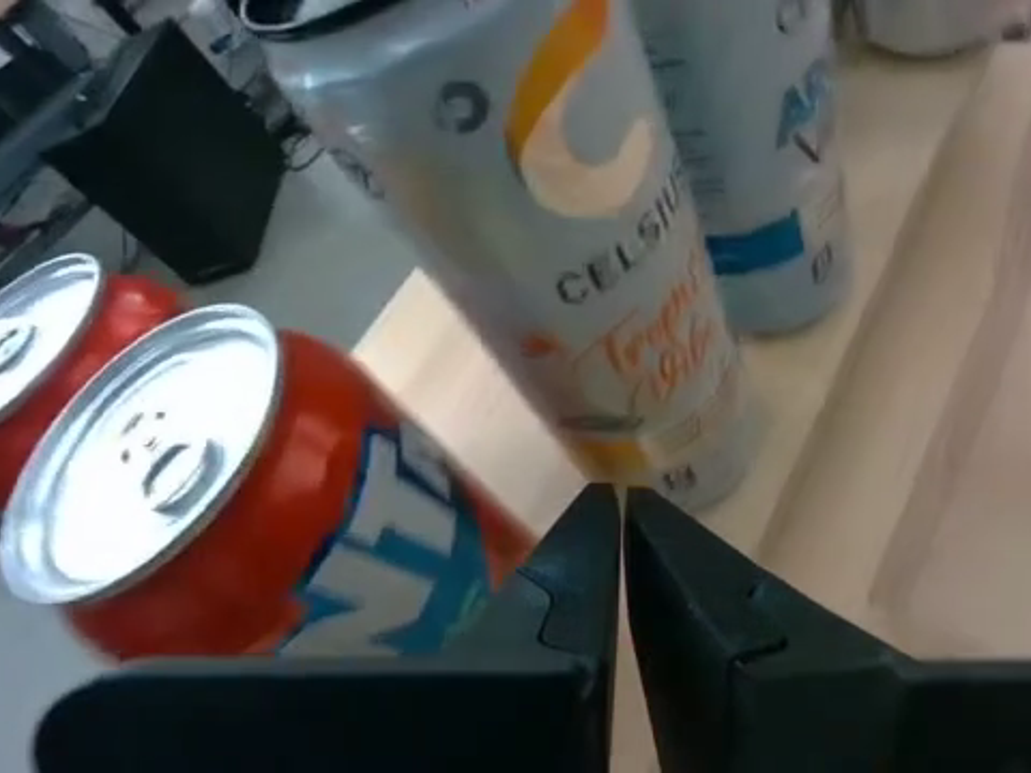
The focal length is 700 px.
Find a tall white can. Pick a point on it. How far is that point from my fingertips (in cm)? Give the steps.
Where the fingertips would meet: pixel (620, 514), depth ≈ 11.0 cm
Tall white can: pixel (583, 256), depth ≈ 12.1 cm
Forward = object depth - fingertip depth = 12.1 - 11.0 = 1.1 cm
Right of the fingertips ≈ -0.5 cm
Down from the fingertips ≈ -4.3 cm
Distance = √(forward² + right² + down²) = √(1.1² + (-0.5)² + (-4.3)²) = 4.5 cm
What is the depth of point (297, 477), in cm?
10.4
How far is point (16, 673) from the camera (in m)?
1.59
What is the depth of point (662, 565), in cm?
7.8
